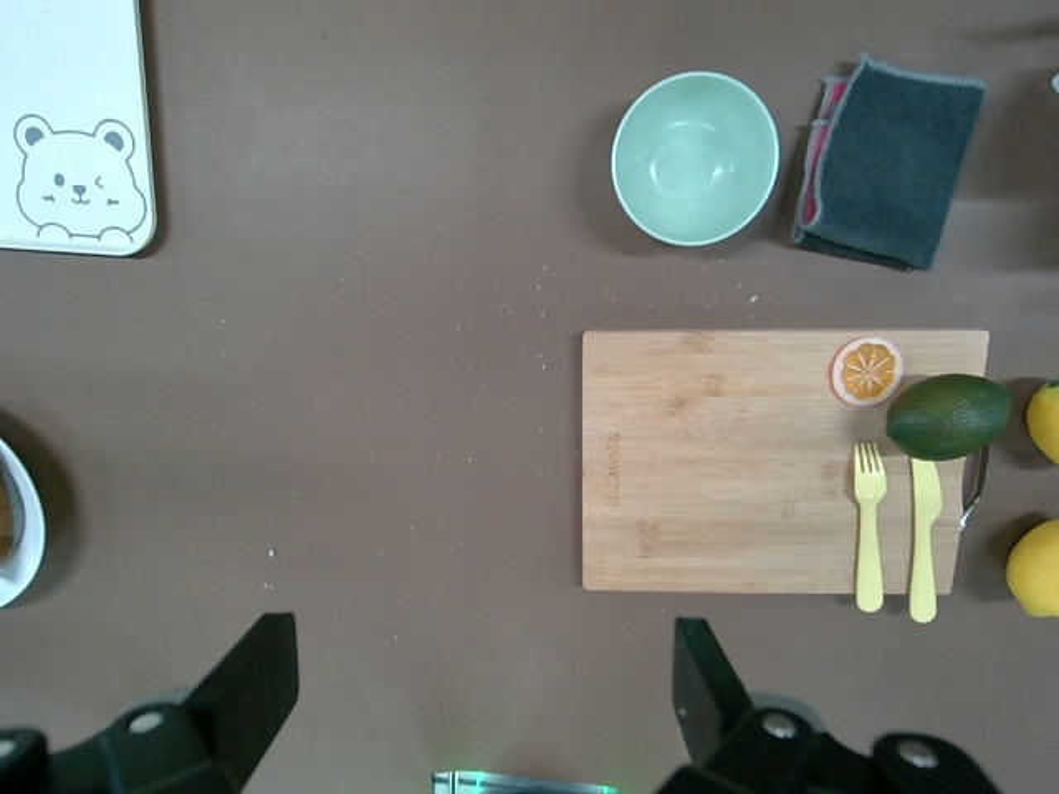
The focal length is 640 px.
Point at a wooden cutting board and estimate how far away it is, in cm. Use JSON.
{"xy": [718, 437], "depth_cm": 54.5}
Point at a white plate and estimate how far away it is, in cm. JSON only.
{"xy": [20, 566], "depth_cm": 60.7}
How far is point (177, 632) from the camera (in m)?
0.646
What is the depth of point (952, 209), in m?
0.505
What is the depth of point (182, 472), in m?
0.605
